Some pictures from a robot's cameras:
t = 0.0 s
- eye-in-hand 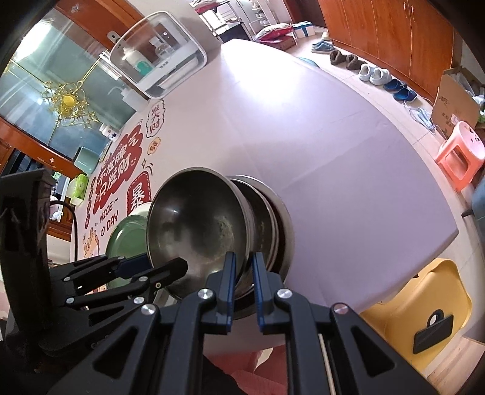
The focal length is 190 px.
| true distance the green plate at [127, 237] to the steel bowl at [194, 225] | 21.3cm |
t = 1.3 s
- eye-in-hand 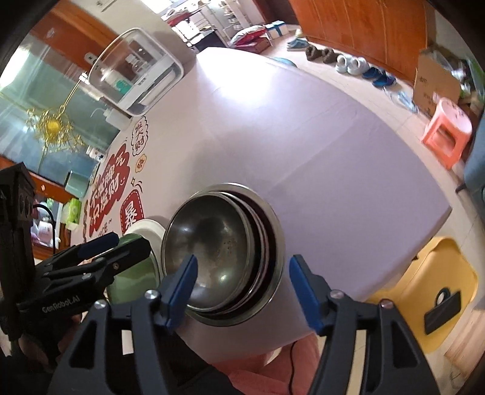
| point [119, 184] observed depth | 45.1cm |
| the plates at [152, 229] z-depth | 28.7cm |
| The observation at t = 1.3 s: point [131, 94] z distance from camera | 43.1cm |
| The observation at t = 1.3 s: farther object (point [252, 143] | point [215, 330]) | point [252, 143] |
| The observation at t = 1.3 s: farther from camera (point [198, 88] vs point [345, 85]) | point [345, 85] |
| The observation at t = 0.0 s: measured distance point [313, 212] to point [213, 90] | 38.0cm |
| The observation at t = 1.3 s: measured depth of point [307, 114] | 23.4cm |
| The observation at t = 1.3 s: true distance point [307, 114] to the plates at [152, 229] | 30.7cm |
